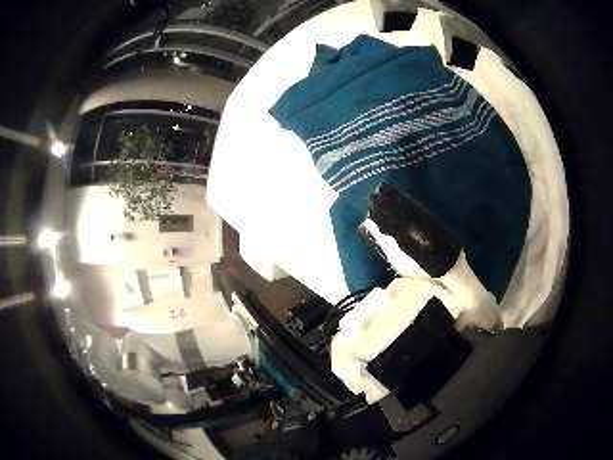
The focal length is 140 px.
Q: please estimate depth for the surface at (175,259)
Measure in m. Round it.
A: 2.26 m
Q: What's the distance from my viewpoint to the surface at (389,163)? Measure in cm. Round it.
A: 11 cm
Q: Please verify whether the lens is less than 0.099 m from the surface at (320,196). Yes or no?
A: No
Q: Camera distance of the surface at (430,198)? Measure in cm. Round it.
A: 10 cm
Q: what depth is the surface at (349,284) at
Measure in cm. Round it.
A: 15 cm
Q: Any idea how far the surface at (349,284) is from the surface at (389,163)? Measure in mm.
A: 129 mm
